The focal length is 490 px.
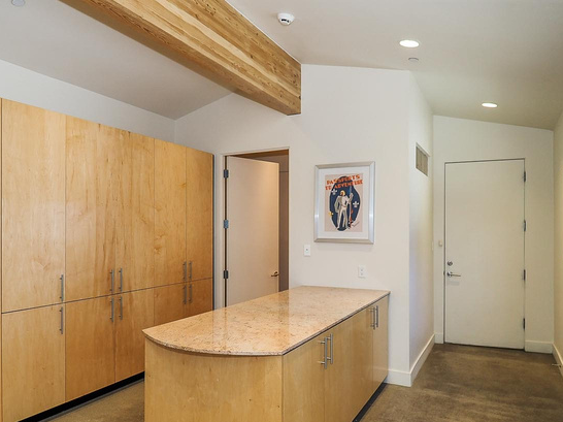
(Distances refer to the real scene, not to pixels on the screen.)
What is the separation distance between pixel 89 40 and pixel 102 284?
1.83 m

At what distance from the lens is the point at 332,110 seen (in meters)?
4.59

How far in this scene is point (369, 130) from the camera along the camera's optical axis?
4.43 m

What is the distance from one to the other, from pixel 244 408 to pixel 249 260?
3237mm

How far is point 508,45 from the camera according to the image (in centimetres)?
329

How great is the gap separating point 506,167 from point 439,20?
124 inches

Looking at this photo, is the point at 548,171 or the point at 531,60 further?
the point at 548,171

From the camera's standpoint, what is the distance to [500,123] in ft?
18.7

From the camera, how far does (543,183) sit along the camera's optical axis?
18.4ft

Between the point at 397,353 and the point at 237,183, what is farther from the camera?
the point at 237,183

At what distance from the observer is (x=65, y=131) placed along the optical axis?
3.38 meters

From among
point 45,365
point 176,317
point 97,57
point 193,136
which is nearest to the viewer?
point 45,365

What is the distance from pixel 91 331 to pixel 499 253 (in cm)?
446

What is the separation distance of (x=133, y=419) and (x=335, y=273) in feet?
7.11

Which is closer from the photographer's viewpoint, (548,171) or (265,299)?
(265,299)

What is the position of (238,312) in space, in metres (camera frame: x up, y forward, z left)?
(-0.65, 3.06, 0.29)

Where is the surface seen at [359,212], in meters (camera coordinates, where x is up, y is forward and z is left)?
(-0.02, 4.42, -0.67)

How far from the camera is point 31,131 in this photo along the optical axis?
313 centimetres

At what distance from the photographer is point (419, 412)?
3623 millimetres

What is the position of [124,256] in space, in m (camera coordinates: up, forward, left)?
(-0.38, 3.92, 1.32)

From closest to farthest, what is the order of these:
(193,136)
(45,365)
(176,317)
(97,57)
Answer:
(45,365) → (97,57) → (176,317) → (193,136)

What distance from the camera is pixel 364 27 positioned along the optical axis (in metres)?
3.39

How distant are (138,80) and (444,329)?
4.41 meters
